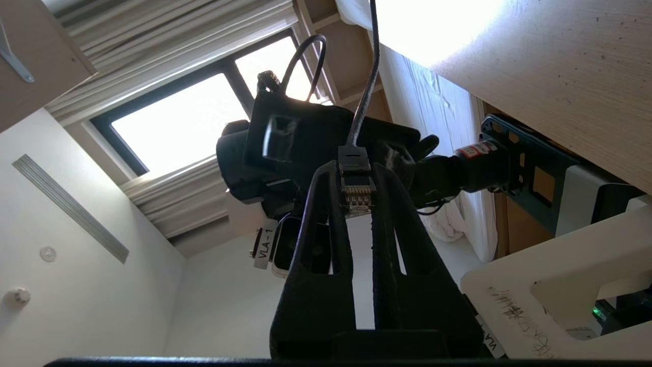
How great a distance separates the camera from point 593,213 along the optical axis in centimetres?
44.0

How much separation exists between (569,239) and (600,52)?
194mm

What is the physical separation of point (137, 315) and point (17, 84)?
2.171 m

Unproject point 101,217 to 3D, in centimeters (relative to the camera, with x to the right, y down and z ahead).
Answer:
(-176.4, 23.7, 252.9)

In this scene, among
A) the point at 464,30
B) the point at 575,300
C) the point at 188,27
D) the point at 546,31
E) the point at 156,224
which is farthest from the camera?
the point at 156,224

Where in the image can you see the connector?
(355,195)

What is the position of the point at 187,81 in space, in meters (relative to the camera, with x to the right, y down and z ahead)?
(-1.144, -0.853, 2.647)

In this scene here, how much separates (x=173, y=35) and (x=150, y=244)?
178.7 cm

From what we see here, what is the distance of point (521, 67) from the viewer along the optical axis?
45.9 centimetres

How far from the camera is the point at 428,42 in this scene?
75.0 cm

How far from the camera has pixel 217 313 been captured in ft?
8.809

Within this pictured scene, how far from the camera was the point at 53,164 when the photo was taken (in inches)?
91.28

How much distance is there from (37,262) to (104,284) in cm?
46.4

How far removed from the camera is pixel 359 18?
2016 mm

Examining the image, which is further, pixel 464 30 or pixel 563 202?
pixel 464 30

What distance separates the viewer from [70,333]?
1.966m

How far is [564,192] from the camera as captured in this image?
1.595ft

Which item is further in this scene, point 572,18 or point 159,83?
point 159,83
